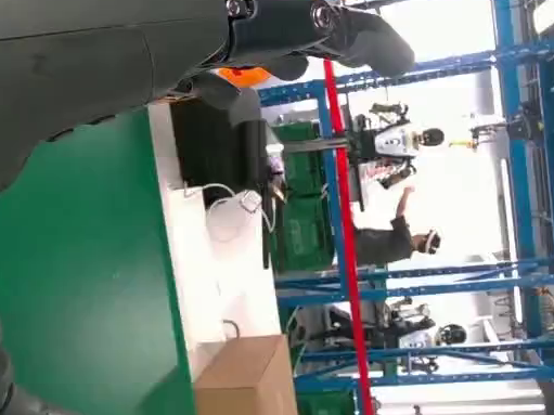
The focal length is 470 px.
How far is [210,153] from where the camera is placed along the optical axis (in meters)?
0.803

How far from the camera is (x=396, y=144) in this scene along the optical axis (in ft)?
13.292

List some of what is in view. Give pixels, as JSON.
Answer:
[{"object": "brown box", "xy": [249, 391]}, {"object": "green table", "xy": [87, 289]}]

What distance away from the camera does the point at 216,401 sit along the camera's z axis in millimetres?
755

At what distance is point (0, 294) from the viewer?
0.423 metres

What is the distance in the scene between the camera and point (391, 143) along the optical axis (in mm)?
4050
